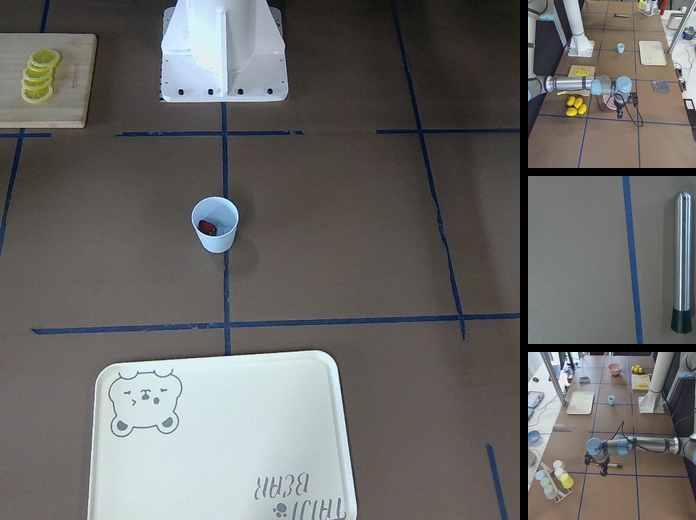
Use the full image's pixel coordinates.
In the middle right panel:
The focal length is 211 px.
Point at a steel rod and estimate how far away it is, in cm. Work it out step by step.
Position in the image: (683, 262)
Edge pixels: (681, 333), (683, 192)
Apparent size = sqrt((683 - 681)^2 + (333 - 192)^2) = 141 px
Real size ≈ 20.9 cm
Distance = focal length * real size / apparent size = 211 * 20.9 / 141 = 31.3 cm
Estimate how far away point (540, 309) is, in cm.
31.9
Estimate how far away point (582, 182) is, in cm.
29.4
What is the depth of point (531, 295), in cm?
31.5
